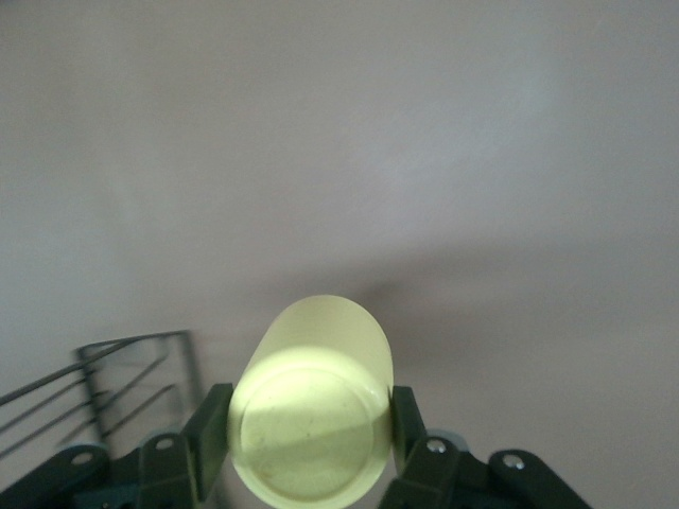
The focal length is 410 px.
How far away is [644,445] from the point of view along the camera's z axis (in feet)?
1.178

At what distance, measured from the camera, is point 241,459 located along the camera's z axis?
0.135 m

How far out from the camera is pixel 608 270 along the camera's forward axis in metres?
0.349

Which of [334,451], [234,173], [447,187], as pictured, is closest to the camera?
[334,451]

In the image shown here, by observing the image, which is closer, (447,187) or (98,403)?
(447,187)

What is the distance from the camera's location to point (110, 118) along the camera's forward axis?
0.409m

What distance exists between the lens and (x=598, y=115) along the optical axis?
1.106ft

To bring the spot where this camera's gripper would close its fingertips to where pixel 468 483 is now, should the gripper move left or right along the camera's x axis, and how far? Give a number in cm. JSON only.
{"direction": "right", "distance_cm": 4.3}

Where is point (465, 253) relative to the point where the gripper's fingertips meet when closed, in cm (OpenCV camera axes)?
(12.1, -6.2, 20.4)

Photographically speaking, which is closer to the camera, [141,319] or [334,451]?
[334,451]

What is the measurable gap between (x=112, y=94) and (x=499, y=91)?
1.206ft

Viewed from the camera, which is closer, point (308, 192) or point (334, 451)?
point (334, 451)

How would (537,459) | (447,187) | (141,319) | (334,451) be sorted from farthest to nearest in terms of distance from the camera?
1. (141,319)
2. (447,187)
3. (334,451)
4. (537,459)

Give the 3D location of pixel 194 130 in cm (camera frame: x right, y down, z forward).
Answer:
(-14.3, -12.1, 39.6)

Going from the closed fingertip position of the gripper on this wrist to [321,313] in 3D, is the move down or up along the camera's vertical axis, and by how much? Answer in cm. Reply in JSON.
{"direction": "up", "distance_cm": 3.5}

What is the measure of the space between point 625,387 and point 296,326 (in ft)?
1.115

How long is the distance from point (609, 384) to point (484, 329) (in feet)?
0.385

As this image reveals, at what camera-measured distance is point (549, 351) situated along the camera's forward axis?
0.364m

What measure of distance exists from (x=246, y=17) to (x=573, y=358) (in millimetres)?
429

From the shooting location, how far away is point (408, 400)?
0.141 m

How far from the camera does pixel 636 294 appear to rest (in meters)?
0.347

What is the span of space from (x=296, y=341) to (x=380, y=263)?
0.800 feet

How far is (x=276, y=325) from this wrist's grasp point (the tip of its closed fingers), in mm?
40

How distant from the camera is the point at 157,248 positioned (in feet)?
1.365

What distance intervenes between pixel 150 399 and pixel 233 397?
360 millimetres

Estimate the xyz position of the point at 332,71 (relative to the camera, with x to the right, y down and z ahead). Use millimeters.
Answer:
(-9, -167, 369)

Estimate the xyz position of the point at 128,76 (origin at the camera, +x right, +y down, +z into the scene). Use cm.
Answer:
(-21.0, -17.7, 40.1)
